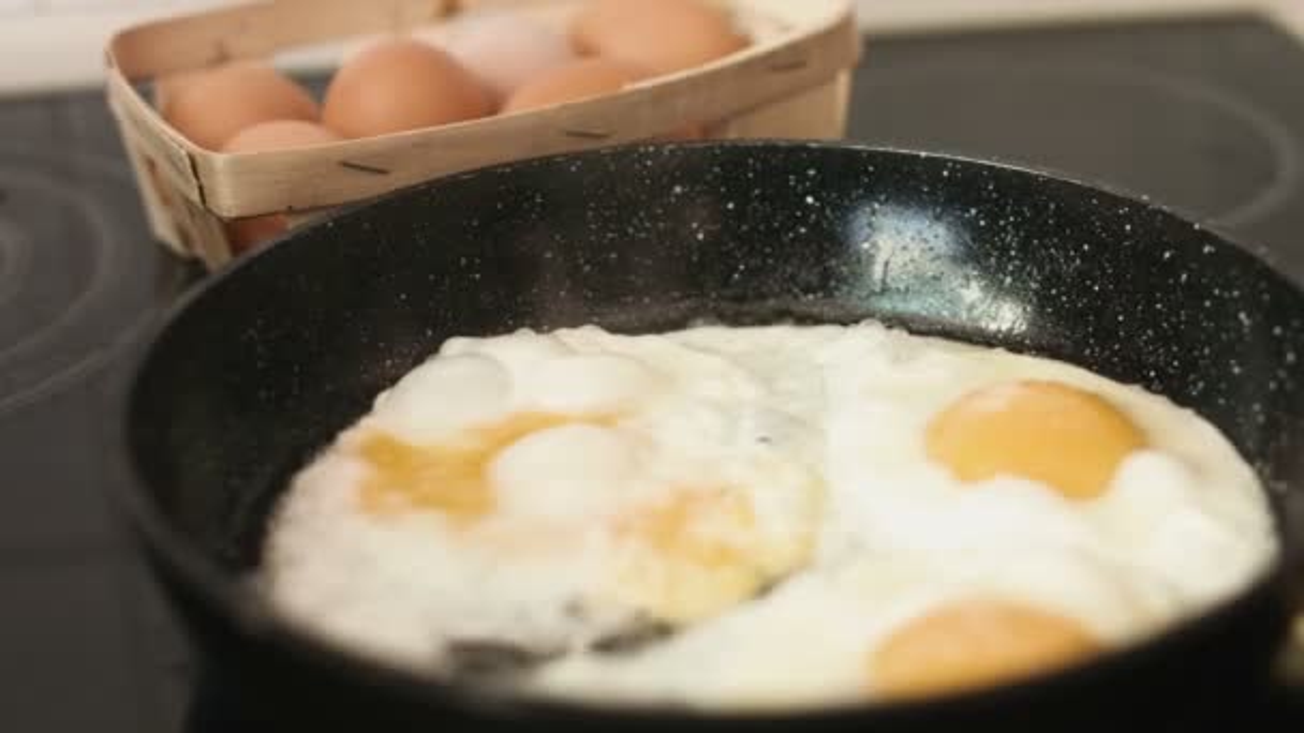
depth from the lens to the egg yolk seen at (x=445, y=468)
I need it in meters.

0.497 meters

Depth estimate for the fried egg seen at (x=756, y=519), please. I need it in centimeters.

48.1 centimeters

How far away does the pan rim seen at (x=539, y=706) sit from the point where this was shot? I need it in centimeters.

37.0 centimeters

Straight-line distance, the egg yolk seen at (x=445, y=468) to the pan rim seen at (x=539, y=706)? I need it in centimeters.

13.5 centimeters

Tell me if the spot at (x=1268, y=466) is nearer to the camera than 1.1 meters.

Yep

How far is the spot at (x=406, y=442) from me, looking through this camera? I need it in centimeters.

50.8 centimeters

